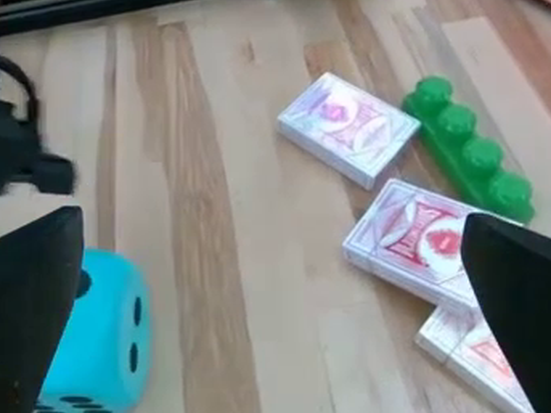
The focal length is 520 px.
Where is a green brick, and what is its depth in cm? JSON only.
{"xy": [492, 188], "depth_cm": 34.5}
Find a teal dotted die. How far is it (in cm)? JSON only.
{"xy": [92, 388], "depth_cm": 27.2}
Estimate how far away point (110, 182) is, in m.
0.427
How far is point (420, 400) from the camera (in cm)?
30.5
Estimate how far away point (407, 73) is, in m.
0.458
